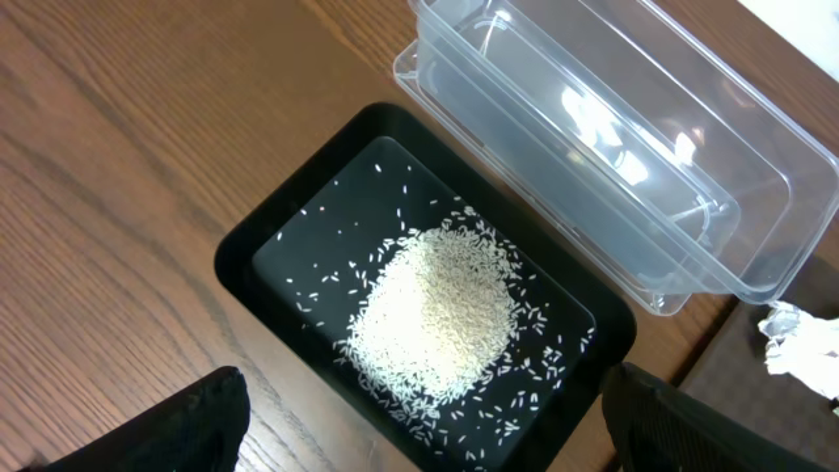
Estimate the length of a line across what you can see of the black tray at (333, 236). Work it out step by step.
Real size ≈ 28.7 cm
Edge pixels: (290, 179), (572, 429)
Apparent size = √((572 - 290)² + (429 - 179)²) = 377 px
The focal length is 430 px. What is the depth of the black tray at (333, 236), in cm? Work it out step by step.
Depth = focal length × real size / apparent size = 430 × 28.7 / 377 = 32.7 cm
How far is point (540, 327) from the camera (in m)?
0.346
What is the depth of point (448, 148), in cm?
35.5
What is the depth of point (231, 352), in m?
0.315
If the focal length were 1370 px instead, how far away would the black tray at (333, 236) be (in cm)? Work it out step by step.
Depth = focal length × real size / apparent size = 1370 × 28.7 / 377 = 104.3 cm
